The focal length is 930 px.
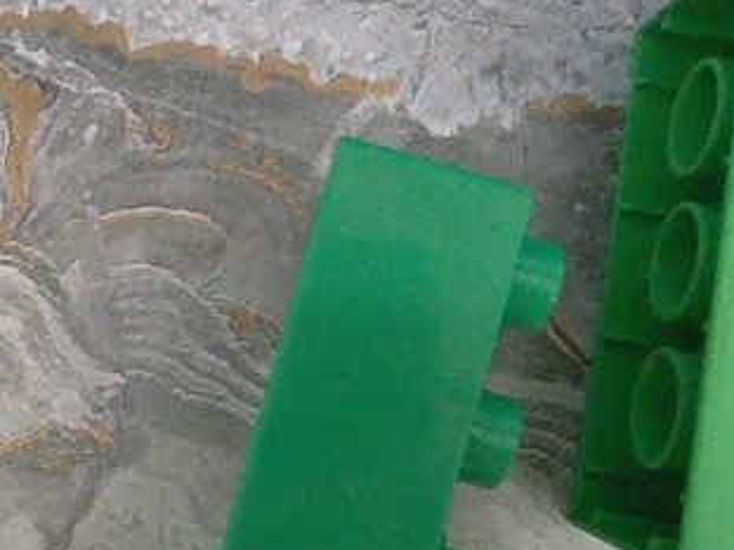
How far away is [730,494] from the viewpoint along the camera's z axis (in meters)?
0.087

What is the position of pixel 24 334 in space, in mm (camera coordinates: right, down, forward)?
(-43, 7, 113)

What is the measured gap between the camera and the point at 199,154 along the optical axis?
0.117 meters

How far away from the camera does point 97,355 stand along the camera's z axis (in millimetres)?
114

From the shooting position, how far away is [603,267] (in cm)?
12.1

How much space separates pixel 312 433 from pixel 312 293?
1.3 cm

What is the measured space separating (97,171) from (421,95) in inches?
1.67

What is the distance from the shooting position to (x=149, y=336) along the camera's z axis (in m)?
0.115

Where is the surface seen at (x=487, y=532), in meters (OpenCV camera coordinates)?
(0.015, 0.032, 0.117)

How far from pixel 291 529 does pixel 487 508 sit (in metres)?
0.041

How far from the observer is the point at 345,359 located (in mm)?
84

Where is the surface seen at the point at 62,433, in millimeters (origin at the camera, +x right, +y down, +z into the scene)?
(-38, 20, 112)

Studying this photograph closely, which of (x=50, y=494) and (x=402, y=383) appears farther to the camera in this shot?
(x=50, y=494)

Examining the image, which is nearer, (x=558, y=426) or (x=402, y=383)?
(x=402, y=383)

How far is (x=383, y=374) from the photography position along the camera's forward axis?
0.084 metres

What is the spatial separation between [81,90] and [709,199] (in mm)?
76

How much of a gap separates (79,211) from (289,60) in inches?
1.31

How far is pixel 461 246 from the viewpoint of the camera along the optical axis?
0.281 ft

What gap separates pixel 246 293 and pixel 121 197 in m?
0.020

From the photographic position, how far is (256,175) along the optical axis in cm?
11.8

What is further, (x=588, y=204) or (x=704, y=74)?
(x=588, y=204)
